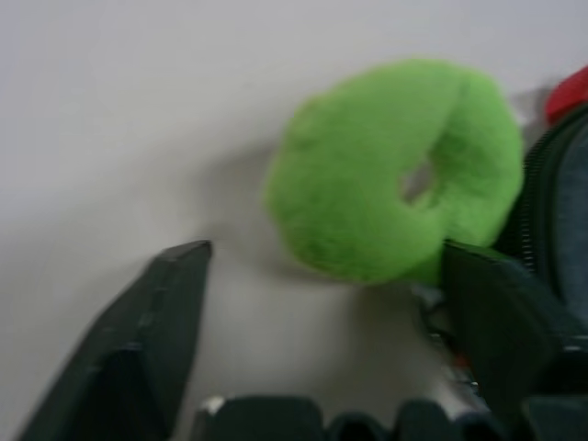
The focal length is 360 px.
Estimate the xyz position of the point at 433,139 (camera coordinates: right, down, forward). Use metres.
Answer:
(0.035, -0.021, 0.090)

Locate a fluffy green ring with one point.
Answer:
(386, 175)

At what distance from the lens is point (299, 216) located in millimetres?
82

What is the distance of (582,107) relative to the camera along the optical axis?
0.120 metres

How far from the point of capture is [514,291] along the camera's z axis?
0.071 meters

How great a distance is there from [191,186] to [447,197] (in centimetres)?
7.4

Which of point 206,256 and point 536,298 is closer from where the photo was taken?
point 536,298

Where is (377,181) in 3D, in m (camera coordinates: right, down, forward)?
(0.019, -0.009, 0.082)

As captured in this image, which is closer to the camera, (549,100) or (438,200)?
(438,200)

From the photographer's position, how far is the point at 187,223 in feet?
0.352

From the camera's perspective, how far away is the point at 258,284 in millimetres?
104

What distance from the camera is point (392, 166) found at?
0.083m

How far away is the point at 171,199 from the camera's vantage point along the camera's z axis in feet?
0.359

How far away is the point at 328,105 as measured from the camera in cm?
8.0

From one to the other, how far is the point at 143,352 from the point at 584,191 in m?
0.120

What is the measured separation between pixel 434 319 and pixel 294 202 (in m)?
0.056

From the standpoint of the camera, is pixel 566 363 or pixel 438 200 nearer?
pixel 566 363

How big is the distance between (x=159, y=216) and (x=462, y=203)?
0.283ft
